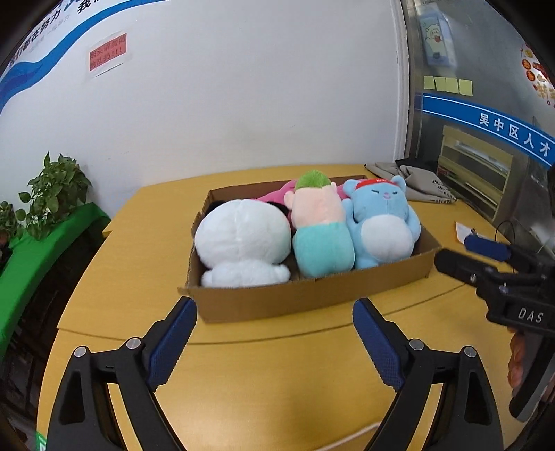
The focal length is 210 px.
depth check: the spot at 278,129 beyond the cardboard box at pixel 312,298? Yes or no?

yes

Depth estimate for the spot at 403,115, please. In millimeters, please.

around 862mm

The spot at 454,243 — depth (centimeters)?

around 44.0cm

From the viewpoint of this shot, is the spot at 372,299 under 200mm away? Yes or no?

no

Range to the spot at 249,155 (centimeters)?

around 89.9cm

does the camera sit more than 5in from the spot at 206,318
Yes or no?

yes

